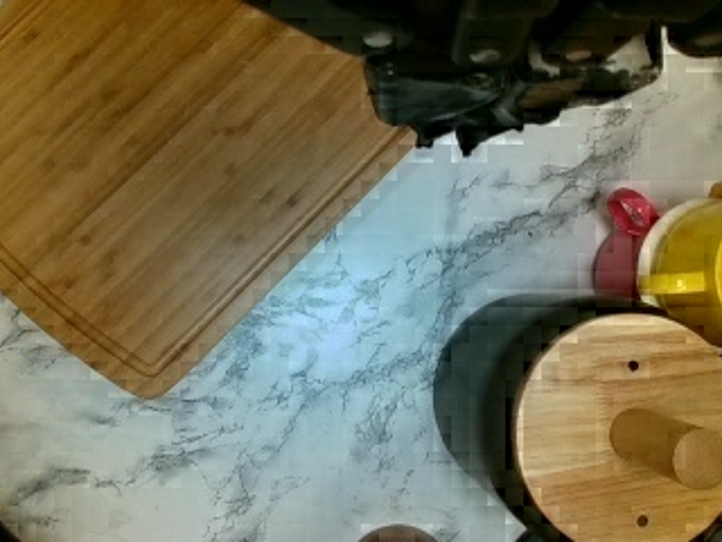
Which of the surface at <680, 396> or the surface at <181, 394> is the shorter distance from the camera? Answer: the surface at <680, 396>
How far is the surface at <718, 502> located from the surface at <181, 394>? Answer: 36.9 centimeters
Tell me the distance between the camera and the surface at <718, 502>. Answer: 42.2 centimeters
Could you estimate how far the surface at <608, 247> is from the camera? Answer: 56.6 centimeters
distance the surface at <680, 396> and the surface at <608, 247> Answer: 16.9 centimeters
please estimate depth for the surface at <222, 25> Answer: 53.4 centimeters
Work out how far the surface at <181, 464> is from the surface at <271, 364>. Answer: 10.2 centimeters
